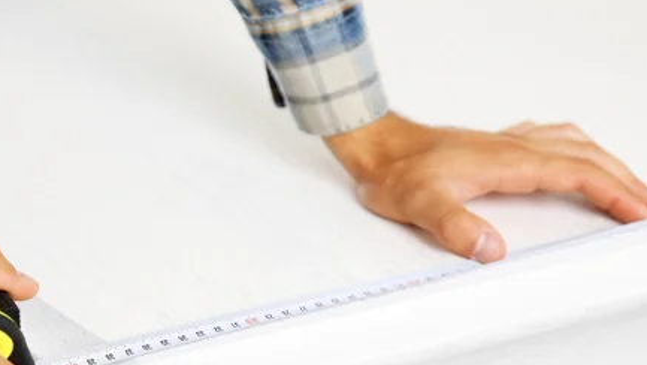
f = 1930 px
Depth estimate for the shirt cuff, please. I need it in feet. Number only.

4

